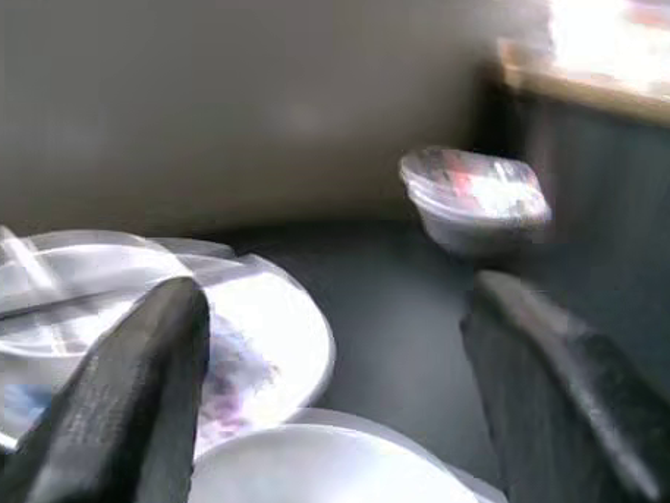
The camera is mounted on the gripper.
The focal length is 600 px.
Question: Give me the direct distance from the spot at pixel [255, 323] to the spot at pixel [78, 279]. Measure in centimeters. Number only.
Answer: 12.1

Question: whats closer to the camera the spot at pixel [217, 472] or the spot at pixel [78, 279]
Answer: spot at pixel [217, 472]

Question: What's the camera's distance to the spot at pixel [255, 323]? Measure in centimeters. Number only.
Answer: 39.5

Question: Straight-line distance, the spot at pixel [186, 386] to the spot at pixel [239, 395]? Measure in centimeters. Number only.
Answer: 27.5

Question: Distance of the spot at pixel [22, 324] from the lens? Measure in centimeters. Number only.
Answer: 30.7

Question: Let me know whether the spot at pixel [186, 386] is farther from the camera than 3.7 centimetres.
Answer: yes

Question: Could you estimate how far the spot at pixel [239, 395] is from the camera? Measure in centimeters. Number only.
Answer: 34.4

